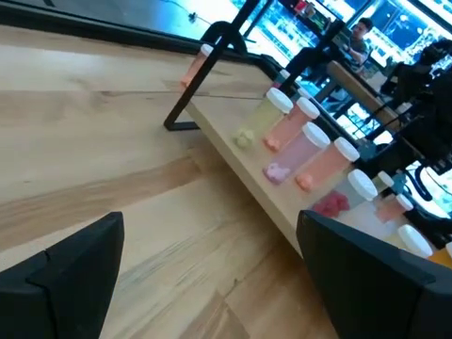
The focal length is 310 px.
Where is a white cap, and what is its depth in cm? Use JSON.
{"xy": [359, 179], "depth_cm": 24.8}
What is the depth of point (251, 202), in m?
0.333
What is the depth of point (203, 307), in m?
0.216
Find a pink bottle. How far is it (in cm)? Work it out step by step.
Location: (310, 141)
Endpoints: (270, 180), (320, 130)
Apparent size = √((320 − 270)² + (180 − 130)²) = 71 px
Actual size ≈ 6.4 cm
Distance = focal length × actual size ÷ apparent size = 310 × 6.4 ÷ 71 = 27.9 cm
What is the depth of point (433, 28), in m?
3.015
